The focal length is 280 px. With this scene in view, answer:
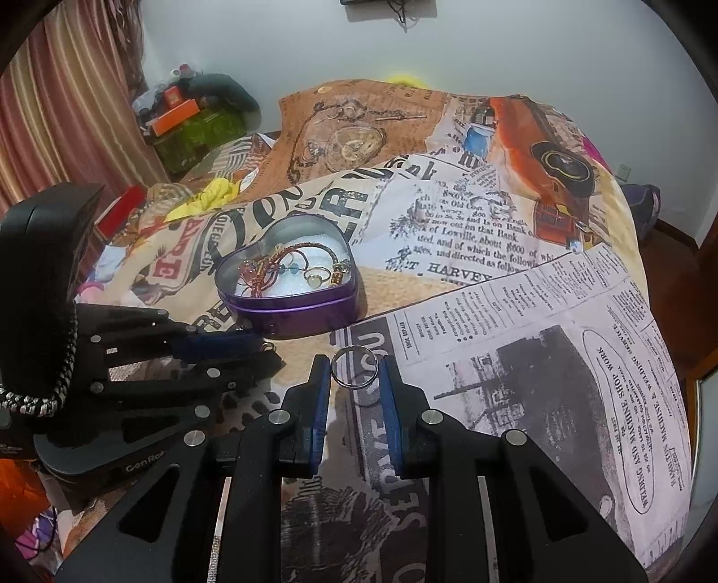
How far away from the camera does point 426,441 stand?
0.233 feet

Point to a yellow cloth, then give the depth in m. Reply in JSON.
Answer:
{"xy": [210, 197], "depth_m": 0.547}

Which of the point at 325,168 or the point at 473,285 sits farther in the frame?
the point at 325,168

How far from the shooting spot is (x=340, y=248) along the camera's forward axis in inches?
7.59

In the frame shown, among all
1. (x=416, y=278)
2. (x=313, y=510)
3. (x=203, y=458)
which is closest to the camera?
(x=203, y=458)

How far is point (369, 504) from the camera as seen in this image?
3.87 inches

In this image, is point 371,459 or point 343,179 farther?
point 343,179

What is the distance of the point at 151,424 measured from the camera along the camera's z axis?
81 mm

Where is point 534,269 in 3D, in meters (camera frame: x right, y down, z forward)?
(0.142, -0.021, 0.179)

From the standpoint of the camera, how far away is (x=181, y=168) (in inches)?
53.18

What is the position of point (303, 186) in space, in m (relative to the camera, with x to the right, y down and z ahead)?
(-0.061, -0.143, 0.338)

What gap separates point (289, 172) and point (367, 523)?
568 mm

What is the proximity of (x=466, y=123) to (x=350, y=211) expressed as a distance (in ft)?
1.44

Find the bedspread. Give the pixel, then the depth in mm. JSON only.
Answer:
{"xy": [493, 277], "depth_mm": 181}

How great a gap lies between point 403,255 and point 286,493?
0.18 m

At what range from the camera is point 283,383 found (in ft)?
0.51

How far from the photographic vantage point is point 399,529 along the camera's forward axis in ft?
0.27

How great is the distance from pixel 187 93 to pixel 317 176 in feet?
4.23

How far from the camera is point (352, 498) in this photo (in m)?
0.10

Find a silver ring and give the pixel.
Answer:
(355,369)

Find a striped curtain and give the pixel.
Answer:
[67,112]
